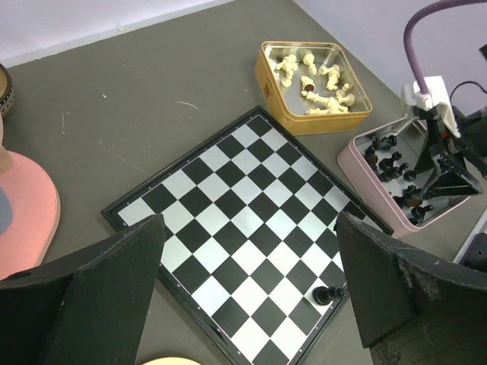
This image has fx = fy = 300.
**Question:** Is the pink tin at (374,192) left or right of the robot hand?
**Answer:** right

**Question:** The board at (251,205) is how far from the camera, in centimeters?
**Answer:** 44.1

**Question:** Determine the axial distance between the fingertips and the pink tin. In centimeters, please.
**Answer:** 22.4

